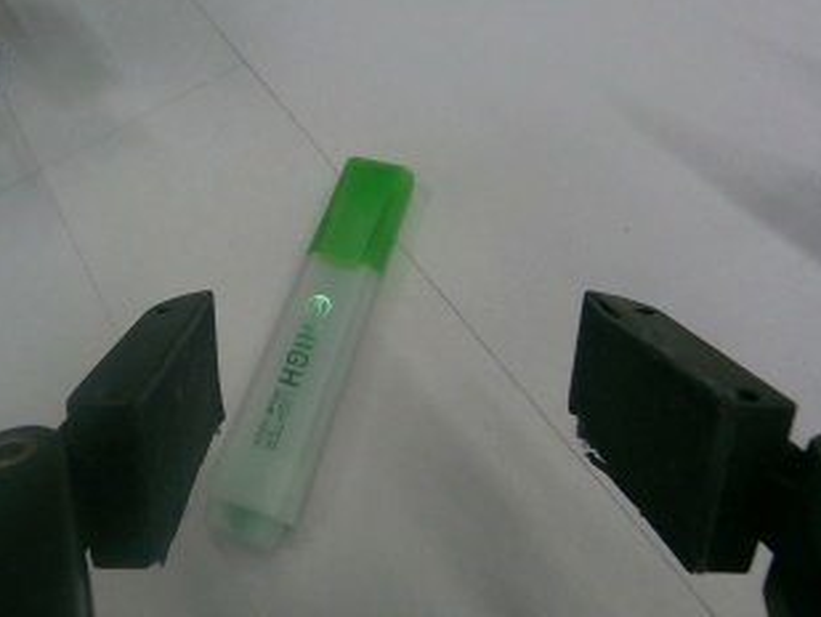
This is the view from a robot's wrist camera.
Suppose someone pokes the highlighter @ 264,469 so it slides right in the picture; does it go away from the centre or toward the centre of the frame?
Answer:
Toward the centre.
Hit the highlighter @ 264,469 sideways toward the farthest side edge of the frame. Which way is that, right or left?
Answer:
Right.
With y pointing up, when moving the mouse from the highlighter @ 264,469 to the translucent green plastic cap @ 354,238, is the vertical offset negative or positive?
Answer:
Positive.
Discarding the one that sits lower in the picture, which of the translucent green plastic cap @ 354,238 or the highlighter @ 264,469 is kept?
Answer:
The translucent green plastic cap.
